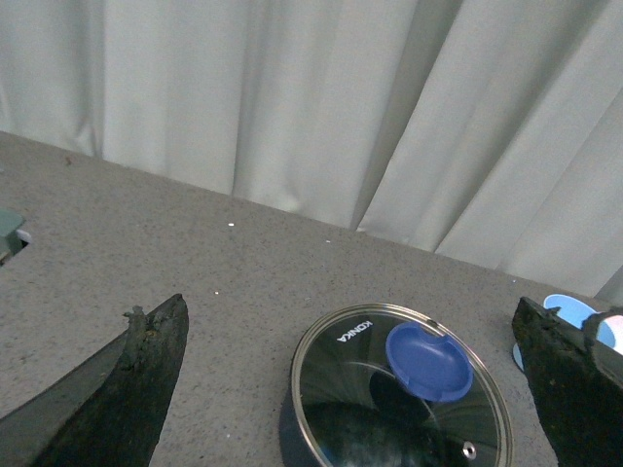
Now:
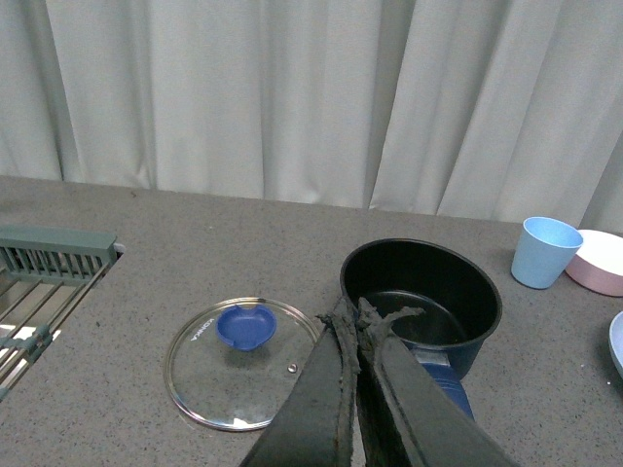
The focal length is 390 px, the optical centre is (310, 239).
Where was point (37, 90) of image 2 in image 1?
out of view
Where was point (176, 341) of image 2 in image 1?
hidden
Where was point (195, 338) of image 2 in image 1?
hidden
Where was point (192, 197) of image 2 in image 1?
[142, 178]
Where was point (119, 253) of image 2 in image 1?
[24, 243]
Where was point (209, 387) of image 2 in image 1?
out of view
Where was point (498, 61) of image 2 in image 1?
[560, 87]
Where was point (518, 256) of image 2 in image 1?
hidden
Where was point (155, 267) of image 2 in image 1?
[62, 275]
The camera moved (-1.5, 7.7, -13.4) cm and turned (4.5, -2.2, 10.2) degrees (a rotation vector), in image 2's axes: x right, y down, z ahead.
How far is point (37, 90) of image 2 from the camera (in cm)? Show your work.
Same point in image 1: out of view, so can't triangulate
Depth ≈ 65.9 cm
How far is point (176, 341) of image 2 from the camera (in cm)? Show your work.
Same point in image 1: hidden, so can't triangulate
Depth ≈ 43.0 cm
